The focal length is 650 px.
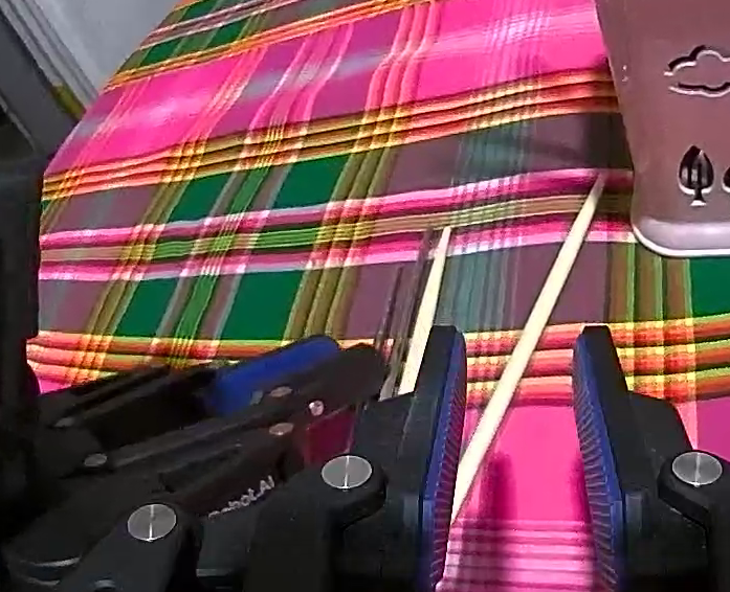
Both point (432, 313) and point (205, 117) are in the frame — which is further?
point (205, 117)

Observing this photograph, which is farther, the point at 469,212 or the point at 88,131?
the point at 88,131

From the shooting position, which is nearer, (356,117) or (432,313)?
(432,313)

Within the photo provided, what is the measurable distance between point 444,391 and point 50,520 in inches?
3.88

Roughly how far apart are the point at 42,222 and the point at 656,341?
43.0cm

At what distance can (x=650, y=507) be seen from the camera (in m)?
0.074

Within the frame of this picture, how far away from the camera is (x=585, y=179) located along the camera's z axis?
252mm

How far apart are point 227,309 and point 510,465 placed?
160 millimetres

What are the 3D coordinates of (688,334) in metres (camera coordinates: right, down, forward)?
(0.106, 0.015, 0.195)

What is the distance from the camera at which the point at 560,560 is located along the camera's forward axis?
175 mm

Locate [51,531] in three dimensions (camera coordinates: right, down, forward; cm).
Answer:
(-7.3, 5.5, 12.8)

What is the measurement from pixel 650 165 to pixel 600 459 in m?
0.140

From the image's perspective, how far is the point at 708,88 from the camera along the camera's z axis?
0.519 ft

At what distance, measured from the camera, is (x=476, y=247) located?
258 mm

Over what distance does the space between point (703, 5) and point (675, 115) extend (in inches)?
1.62

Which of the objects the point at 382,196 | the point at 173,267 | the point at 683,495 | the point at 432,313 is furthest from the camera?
the point at 173,267

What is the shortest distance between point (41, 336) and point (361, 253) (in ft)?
0.733

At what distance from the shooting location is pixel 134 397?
0.211 m

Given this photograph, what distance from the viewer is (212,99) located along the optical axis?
441 mm

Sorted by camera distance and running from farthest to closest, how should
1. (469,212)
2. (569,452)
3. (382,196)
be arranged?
(382,196)
(469,212)
(569,452)

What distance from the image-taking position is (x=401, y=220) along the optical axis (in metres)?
0.287

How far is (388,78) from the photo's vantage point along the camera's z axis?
35.3cm

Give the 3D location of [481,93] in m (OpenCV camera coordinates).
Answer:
(0.058, -0.103, 0.314)
